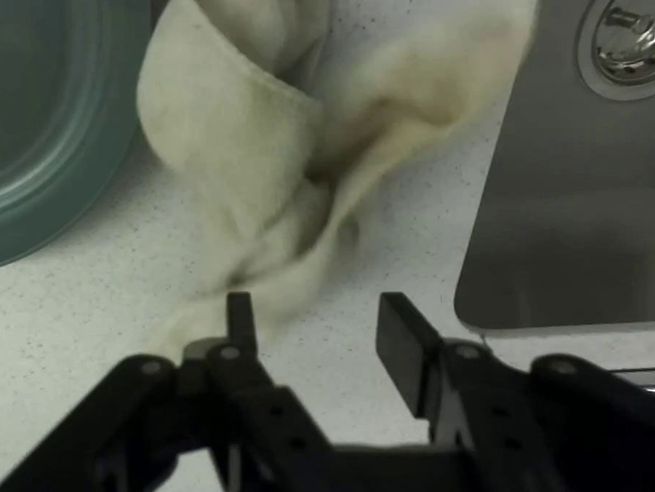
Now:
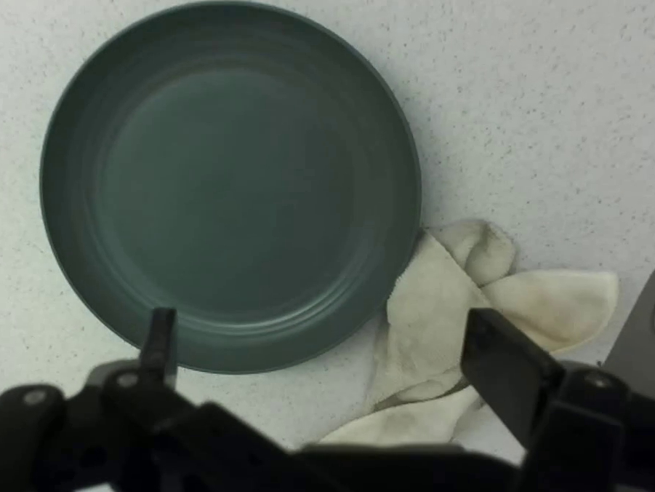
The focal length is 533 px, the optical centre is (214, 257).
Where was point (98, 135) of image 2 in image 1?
out of view
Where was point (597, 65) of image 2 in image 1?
out of view
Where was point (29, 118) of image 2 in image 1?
out of view
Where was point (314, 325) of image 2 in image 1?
[77, 170]
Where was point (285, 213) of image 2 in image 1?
out of view
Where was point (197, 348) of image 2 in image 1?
out of view
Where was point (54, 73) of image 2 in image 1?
out of view
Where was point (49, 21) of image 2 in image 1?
out of view
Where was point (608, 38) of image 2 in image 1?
out of view
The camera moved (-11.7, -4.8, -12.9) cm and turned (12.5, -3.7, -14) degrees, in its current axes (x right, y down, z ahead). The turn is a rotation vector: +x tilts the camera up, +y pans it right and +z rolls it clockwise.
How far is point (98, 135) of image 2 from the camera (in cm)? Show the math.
Match in image 1: out of view, so can't triangulate
Estimated depth ≈ 36.7 cm
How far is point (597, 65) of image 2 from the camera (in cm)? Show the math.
Match in image 1: out of view, so can't triangulate
Estimated depth ≈ 32.4 cm
